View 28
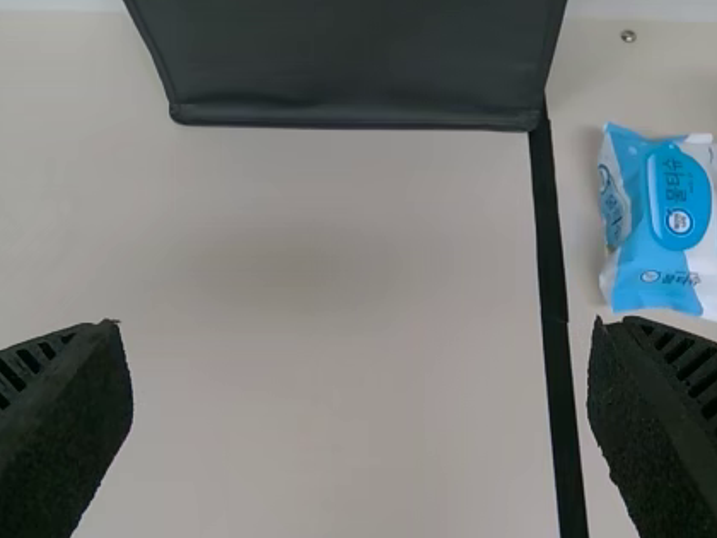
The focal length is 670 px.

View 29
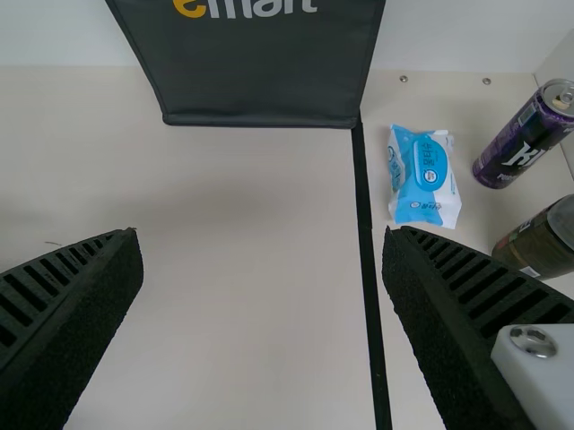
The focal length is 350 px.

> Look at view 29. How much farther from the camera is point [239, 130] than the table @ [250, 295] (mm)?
~107 mm
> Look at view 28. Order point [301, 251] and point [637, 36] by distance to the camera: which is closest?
point [301, 251]
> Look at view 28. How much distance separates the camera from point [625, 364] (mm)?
~95 mm
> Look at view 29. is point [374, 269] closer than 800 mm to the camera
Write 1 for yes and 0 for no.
1
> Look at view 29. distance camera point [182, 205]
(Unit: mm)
~485 mm
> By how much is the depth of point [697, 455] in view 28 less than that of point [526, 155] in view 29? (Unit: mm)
352 mm
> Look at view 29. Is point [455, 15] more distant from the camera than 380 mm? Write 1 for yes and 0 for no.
1
